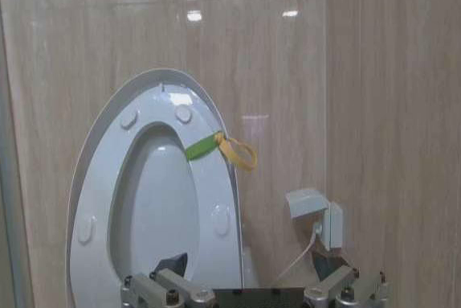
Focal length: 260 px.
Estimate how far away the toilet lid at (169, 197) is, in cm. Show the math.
True span ≈ 36.5 cm
Opposite edges: (69, 205), (237, 193)
Span in the image = sqrt((237 - 69)^2 + (205 - 193)^2) = 168 px
Distance from the camera = focal length * true span / span in the image = 260 * 36.5 / 168 = 56.5 cm
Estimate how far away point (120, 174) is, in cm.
57.6
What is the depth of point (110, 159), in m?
0.578
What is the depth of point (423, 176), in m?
0.422
